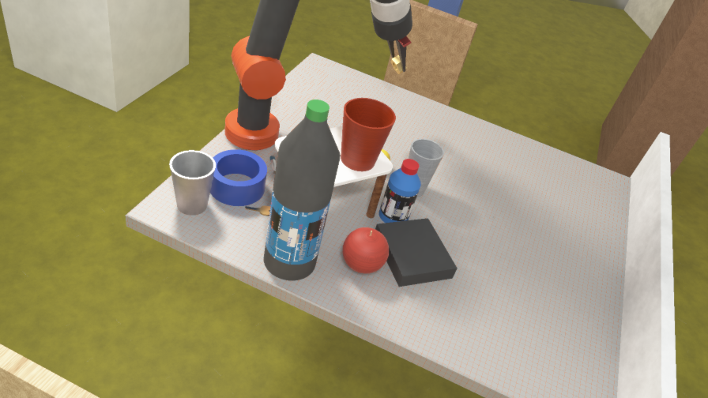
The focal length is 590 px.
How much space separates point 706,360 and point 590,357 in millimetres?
1416

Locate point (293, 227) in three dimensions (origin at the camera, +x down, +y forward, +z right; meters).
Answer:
(0.043, 0.870, -0.090)

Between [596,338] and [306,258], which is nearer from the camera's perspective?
[306,258]

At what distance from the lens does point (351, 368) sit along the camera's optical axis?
1.751 metres

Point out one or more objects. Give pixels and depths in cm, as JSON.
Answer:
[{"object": "bottle", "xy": [301, 195], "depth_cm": 82.7}, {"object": "box", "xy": [416, 253], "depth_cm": 101.3}, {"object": "cup", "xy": [425, 163], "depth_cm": 110.2}]

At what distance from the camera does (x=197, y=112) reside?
252.8 cm

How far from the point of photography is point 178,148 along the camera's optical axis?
91.88 inches

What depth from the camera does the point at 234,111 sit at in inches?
47.29

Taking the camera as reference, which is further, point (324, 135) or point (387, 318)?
point (387, 318)

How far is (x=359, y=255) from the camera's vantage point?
3.107 ft

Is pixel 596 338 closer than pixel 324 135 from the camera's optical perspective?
No

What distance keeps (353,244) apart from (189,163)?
31.7cm

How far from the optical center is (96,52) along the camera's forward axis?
226.9 cm

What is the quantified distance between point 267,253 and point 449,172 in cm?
48.3

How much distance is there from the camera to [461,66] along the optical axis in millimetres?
2787

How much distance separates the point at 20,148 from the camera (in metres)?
2.160

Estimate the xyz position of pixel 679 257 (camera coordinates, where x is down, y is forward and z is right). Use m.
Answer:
(0.245, 2.442, 1.357)

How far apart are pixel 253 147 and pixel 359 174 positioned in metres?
0.279
